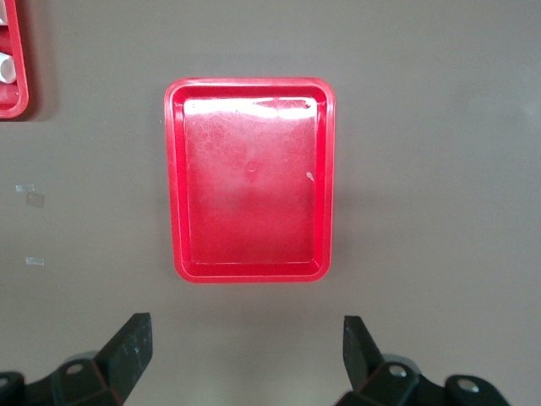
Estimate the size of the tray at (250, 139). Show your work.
Real span ≈ 33.1 cm
Edge pixels: (249, 78), (249, 282)
Span in pixels = 282 − 78 = 204 px
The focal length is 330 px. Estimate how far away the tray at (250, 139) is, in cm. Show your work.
Depth = focal length × real span / span in pixels = 330 × 33.1 / 204 = 53.5 cm
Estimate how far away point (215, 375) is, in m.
0.624
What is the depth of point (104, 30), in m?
0.508
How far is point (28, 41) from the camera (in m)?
0.510
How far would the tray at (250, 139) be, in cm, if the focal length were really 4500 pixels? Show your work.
Depth = focal length × real span / span in pixels = 4500 × 33.1 / 204 = 730.1 cm
